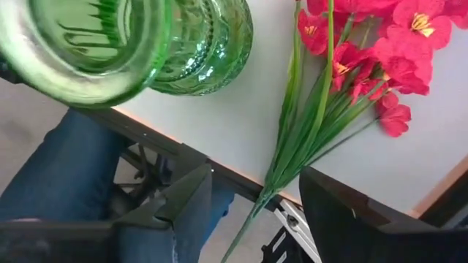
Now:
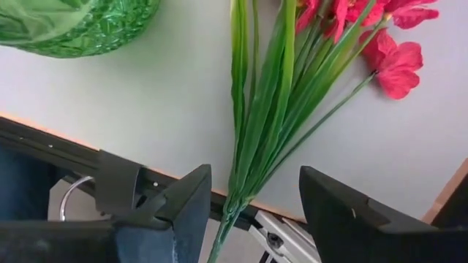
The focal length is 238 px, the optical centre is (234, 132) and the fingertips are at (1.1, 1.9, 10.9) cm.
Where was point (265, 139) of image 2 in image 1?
[298, 152]
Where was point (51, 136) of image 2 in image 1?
[148, 129]
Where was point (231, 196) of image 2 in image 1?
[267, 186]
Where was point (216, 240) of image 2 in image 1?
[250, 215]
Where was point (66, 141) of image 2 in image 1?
[159, 134]
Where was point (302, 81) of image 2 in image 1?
[327, 120]
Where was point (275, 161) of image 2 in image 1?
[302, 166]
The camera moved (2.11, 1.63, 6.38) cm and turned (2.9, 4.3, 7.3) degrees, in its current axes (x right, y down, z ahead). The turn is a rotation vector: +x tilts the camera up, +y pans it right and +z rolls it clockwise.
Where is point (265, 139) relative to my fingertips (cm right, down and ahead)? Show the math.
In image 1: (298, 152)
Lens distortion: small
Without the rotation = (298, 152) rotated by (-2.9, -4.3, -7.3) degrees = (282, 157)
Parallax in y = 157 - 139 = 18 px
Pixels from centre = 157 - 132 = 25 px
Depth = (focal length × move down - pixels from centre × move ahead) / parallax = (238 × 1.63 - 25 × 6.38) / 18 = (387.94 - 159.5) / 18 = 228.44 / 18 = 12.7 cm
Right of the camera = (x - centre x) × depth / focal length = (265 - 234) × 12.7 / 238 = 1.7 cm
Down from the camera = (y - centre y) × depth / focal length = (139 - 132) × 12.7 / 238 = 0.4 cm
Offset = (right, down, depth) - fingertips = (1.7, 0.4, 12.7) - (1.1, 1.9, 10.9) = (0.6, -1.5, 1.8) cm
If I closed now, would that point be between the fingertips? no
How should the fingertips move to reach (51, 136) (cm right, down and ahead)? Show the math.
In image 1: (148, 129)
Lens distortion: small
Without the rotation = (148, 129) rotated by (-2.9, -4.3, -7.3) degrees = (128, 154)
Parallax in x = 128 - 51 = 77 px
Pixels from centre = 128 - 234 = -106 px
Depth = (focal length × move right - pixels from centre × move ahead) / parallax = (238 × 2.11 - (-106) × 6.38) / 77 = (502.18 - (-676.28)) / 77 = 1178.46 / 77 = 15.3 cm
Right of the camera ≈ -12.0 cm
Down from the camera ≈ 0.3 cm
Offset = (right, down, depth) - fingertips = (-12.0, 0.3, 15.3) - (1.1, 1.9, 10.9) = (-13.1, -1.6, 4.4) cm
If I closed now, would that point be between the fingertips? no
